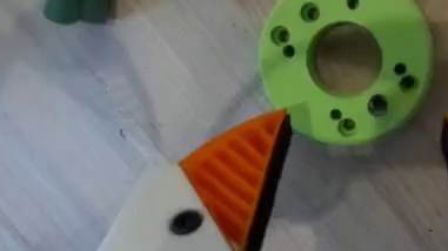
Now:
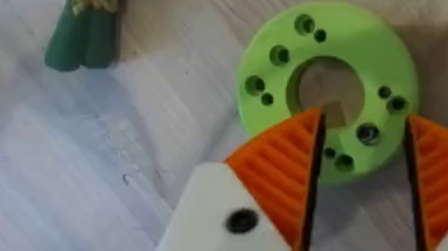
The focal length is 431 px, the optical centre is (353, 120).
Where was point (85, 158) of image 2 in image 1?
[82, 114]
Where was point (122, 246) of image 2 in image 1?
[120, 200]
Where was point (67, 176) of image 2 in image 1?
[65, 131]
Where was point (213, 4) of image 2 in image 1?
out of view
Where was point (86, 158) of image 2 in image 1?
[84, 114]
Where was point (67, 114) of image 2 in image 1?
[65, 70]
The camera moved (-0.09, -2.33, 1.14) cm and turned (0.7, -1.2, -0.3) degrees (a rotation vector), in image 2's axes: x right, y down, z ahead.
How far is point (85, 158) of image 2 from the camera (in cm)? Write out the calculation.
In image 1: (82, 114)
Lens distortion: small
Corrected for the turn = (82, 114) rotated by (-0.7, 1.2, 0.3) degrees = (94, 118)
Shift in y = 118 - 158 = -40 px
Pixels from centre = 118 - 120 = -2 px
Depth = (focal length * move down - pixels from centre * move ahead) / shift = (431 * (-2.33) - (-2) * 1.14) / (-40) = (-1004.23 - (-2.28)) / (-40) = -1001.95 / (-40) = 25.0 cm
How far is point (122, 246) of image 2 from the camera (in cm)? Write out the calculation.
In image 1: (120, 200)
Lens distortion: small
Corrected for the turn = (120, 200) rotated by (-0.7, 1.2, 0.3) degrees = (131, 203)
Shift in y = 203 - 246 = -43 px
Pixels from centre = 203 - 120 = 83 px
Depth = (focal length * move down - pixels from centre * move ahead) / shift = (431 * (-2.33) - 83 * 1.14) / (-43) = (-1004.23 - 94.62) / (-43) = -1098.85 / (-43) = 25.6 cm
